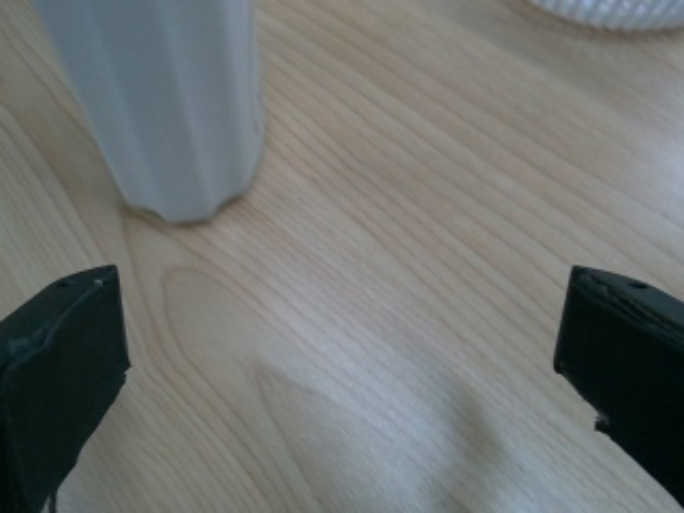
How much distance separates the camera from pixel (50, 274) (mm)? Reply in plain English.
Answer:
From where the picture was taken, pixel (50, 274) is about 133 millimetres away.
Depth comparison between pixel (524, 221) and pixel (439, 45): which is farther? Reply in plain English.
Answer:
Looking at pixel (524, 221) and pixel (439, 45), the one further back is pixel (439, 45).
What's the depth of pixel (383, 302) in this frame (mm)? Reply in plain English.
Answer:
From the viewpoint of this photo, pixel (383, 302) is 137 millimetres away.
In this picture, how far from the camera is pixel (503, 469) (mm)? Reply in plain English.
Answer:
Seen from the camera, pixel (503, 469) lies at a depth of 116 millimetres.
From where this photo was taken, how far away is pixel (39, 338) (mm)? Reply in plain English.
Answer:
Pixel (39, 338) lies at roughly 59 millimetres from the camera.
